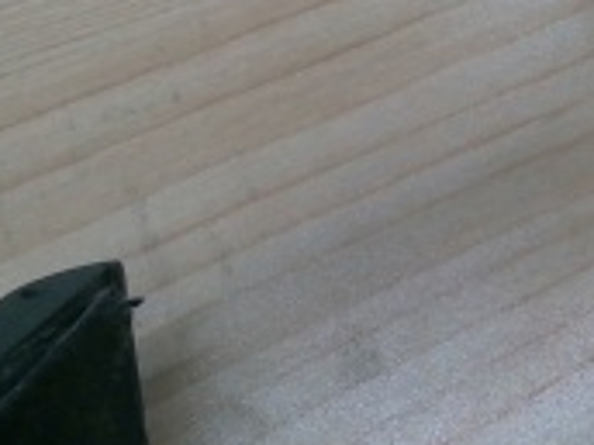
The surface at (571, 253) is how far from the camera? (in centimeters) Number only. 10.0
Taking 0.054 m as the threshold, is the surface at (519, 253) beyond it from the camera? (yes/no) yes
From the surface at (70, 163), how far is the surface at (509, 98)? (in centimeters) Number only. 6.7
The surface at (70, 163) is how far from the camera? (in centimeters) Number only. 12.0
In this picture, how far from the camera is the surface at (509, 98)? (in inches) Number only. 4.5
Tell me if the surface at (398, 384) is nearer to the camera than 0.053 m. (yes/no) no
